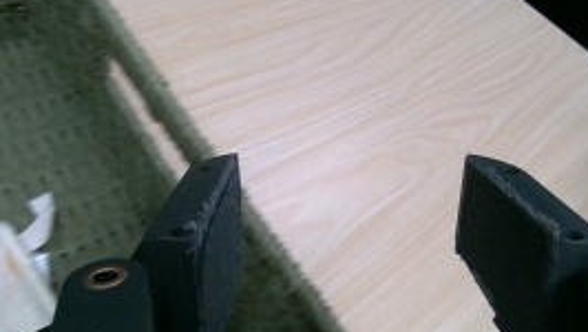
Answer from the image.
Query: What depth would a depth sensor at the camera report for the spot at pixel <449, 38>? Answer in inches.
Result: 18.6
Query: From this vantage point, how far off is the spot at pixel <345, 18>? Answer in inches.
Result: 17.5
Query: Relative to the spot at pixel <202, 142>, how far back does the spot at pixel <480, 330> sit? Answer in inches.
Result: 4.6
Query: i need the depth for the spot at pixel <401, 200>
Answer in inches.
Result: 13.1
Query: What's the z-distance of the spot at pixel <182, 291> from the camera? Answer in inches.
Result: 2.9
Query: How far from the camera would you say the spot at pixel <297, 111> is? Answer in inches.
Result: 14.0
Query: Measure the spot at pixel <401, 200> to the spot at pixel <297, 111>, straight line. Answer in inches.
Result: 3.9
